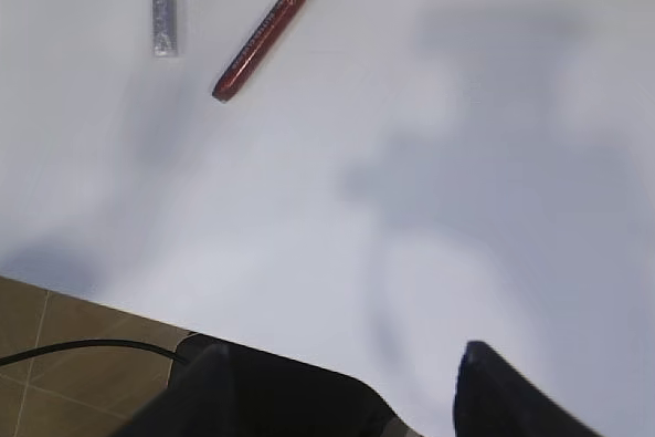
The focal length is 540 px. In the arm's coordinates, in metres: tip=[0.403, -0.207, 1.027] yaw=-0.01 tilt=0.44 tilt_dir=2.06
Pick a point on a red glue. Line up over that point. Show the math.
Red glue: pixel (256, 43)
Where the gripper would land: (414, 267)
Offset right in the image: about -0.109 m
Offset up in the image: about 0.152 m
Image right, in the arm's axes = (cos(yaw), sin(yaw)) = (cos(-0.01), sin(-0.01)) = (1.000, -0.010)
Image up, in the arm's axes = (-sin(yaw), cos(yaw)) = (0.010, 1.000)
Move = offset right * image right + offset up * image up = -0.109 * (1.000, -0.010) + 0.152 * (0.010, 1.000) = (-0.107, 0.153) m
New position = tip + move = (0.403, -0.207) + (-0.107, 0.153) = (0.296, -0.054) m
Length of the move = sqrt((-0.107)^2 + 0.153^2) = 0.187 m
Already lined up (within 0.02 m)? 0.187 >= 0.02, so no
